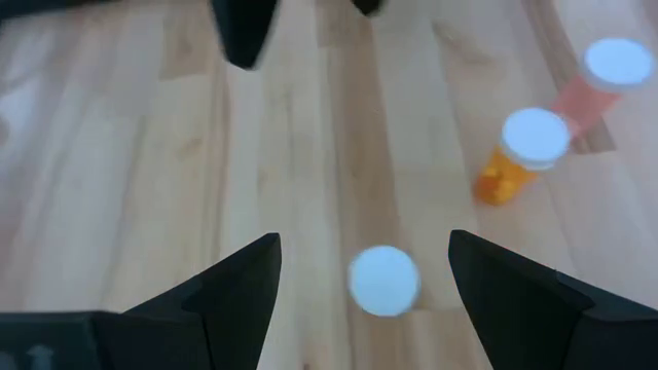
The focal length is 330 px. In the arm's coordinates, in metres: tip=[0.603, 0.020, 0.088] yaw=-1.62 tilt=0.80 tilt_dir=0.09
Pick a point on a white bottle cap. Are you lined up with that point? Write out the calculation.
White bottle cap: pixel (618, 60)
Spot straight below the gripper: (366, 257)
Gap right in the image ≈ 0.116 m
Gap up in the image ≈ 0.085 m
Image right, in the arm's axes = (cos(yaw), sin(yaw)) = (cos(-1.62), sin(-1.62)) = (-0.049, -0.999)
Image up, in the arm's axes = (-sin(yaw), cos(yaw)) = (0.999, -0.049)
Move = gap right * image right + gap up * image up = 0.116 * (-0.049, -0.999) + 0.085 * (0.999, -0.049) = (0.079, -0.120) m
Target = tip + move = (0.603, 0.020) + (0.079, -0.120) = (0.682, -0.100) m
Distance to move = sqrt(0.079^2 + (-0.120)^2) = 0.144 m
Lined up (within 0.02 m)? 0.144 >= 0.02, so no
